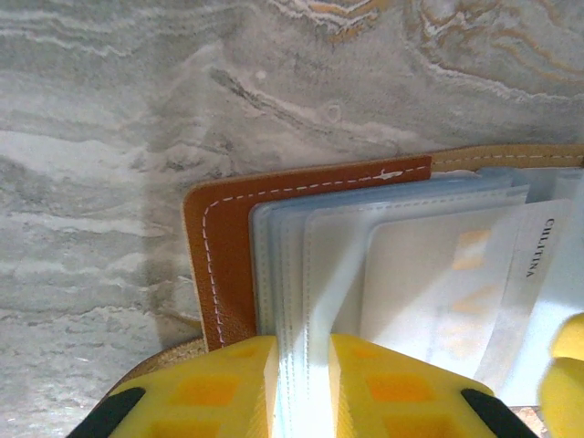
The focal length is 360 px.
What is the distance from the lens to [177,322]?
0.285 ft

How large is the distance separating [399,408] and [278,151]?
52 mm

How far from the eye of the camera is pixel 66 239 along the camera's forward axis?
0.228ft

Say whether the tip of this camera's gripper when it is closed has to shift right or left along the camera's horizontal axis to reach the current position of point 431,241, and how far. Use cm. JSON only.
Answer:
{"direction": "right", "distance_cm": 3.0}

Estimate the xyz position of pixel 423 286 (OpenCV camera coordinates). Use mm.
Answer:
(32, 17, 89)

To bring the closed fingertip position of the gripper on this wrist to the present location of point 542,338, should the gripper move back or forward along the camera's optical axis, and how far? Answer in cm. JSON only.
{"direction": "forward", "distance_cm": 1.8}

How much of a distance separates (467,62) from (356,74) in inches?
1.09

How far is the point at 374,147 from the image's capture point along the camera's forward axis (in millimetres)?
82

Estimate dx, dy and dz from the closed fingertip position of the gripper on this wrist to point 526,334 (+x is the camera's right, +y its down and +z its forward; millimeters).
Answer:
(69, 0, 15)

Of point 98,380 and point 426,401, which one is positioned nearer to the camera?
point 426,401

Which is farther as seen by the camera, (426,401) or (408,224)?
(408,224)

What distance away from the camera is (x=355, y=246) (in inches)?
3.12

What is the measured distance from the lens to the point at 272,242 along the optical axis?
0.076m

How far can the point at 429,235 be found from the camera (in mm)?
82

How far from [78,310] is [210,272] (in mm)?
30

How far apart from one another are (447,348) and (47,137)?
108 mm

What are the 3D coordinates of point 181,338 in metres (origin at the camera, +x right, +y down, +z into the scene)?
(-0.029, 0.030, 0.089)

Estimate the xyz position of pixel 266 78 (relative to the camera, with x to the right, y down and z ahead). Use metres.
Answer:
(-0.006, -0.027, 0.068)

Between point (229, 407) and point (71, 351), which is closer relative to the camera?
point (229, 407)

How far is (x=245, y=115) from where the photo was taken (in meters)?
0.070

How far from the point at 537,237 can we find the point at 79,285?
108mm

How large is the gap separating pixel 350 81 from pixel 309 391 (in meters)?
0.079

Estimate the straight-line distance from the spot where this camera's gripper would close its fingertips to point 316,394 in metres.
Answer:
0.014

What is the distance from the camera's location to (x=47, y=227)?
2.65 inches

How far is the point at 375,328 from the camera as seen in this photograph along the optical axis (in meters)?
0.091
